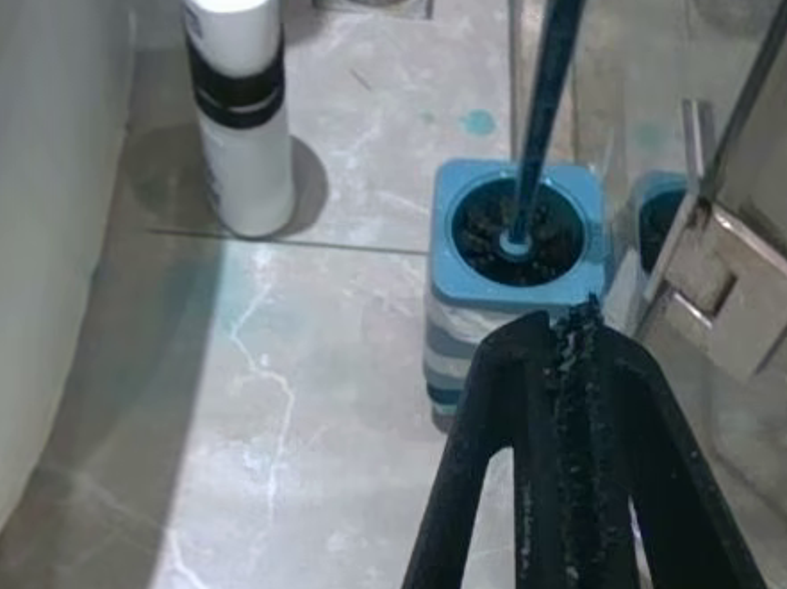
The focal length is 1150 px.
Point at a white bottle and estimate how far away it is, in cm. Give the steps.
Location: (232, 13)
Opposite edges: (192, 61), (283, 53)
Size in pixels = √((283 − 192)² + (61 − 53)²) = 91 px
Physical size ≈ 5.1 cm
Depth = focal length × physical size / size in pixels = 1150 × 5.1 / 91 = 64.5 cm
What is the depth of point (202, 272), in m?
0.765
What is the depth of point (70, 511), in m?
0.691
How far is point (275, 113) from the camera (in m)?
0.684
